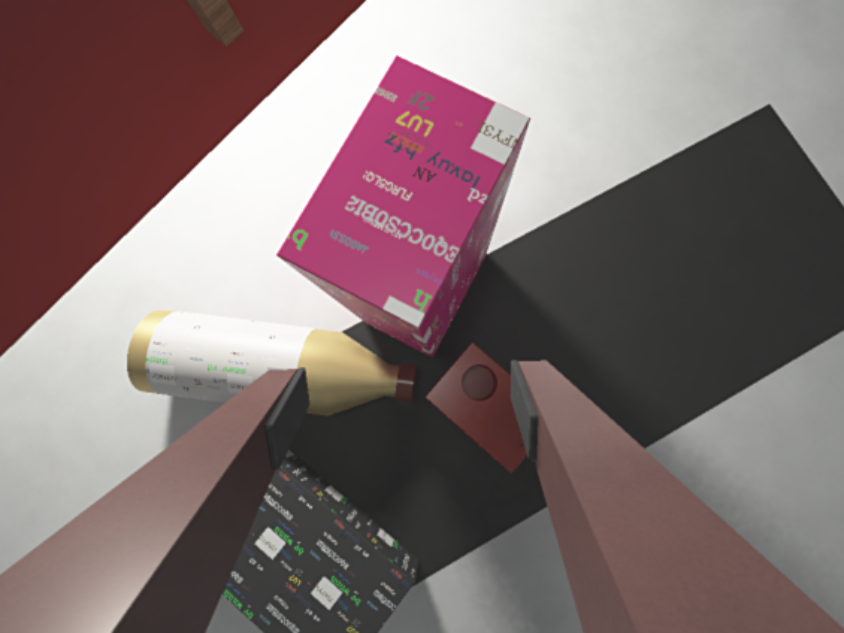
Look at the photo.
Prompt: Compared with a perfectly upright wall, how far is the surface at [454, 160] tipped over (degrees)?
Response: 90 degrees.

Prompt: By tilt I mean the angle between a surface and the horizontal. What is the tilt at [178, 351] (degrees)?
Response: 3 degrees.

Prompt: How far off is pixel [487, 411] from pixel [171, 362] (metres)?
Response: 0.247 m.

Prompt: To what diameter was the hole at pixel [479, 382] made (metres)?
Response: 0.029 m.

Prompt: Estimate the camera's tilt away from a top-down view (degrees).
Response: 8 degrees.

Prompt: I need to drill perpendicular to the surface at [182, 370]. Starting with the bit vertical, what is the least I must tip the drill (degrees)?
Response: 22 degrees.

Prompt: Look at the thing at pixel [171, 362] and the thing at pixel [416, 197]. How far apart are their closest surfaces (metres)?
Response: 0.013 m.

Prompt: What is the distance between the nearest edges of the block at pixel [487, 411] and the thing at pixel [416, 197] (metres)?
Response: 0.018 m.

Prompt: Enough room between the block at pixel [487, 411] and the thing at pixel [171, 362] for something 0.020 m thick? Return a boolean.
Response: False

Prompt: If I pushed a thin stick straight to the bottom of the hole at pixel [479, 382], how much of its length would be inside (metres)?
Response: 0.032 m.

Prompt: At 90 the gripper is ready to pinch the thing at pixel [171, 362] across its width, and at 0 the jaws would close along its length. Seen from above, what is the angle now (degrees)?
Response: 9 degrees.

